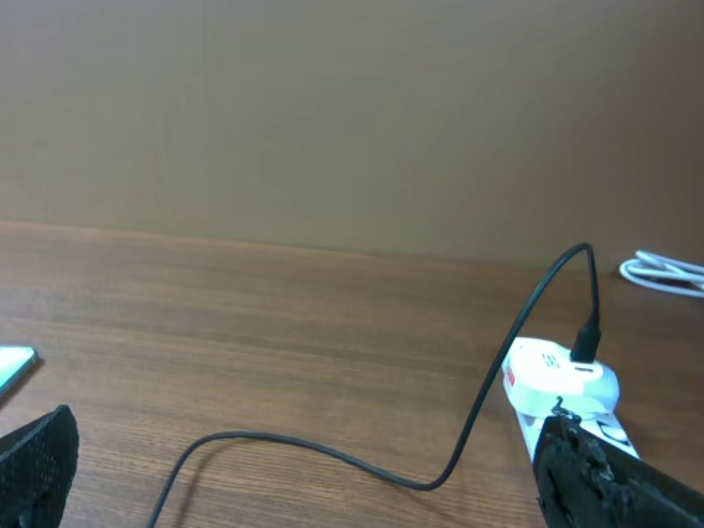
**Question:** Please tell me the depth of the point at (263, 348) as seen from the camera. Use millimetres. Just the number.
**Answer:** 428

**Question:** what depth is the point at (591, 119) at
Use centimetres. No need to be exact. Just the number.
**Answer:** 56

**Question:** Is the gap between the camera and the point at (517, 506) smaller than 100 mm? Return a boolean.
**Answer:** False

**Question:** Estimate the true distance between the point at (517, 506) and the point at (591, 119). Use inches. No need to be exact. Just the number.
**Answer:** 17

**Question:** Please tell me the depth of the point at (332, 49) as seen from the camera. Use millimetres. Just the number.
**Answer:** 539

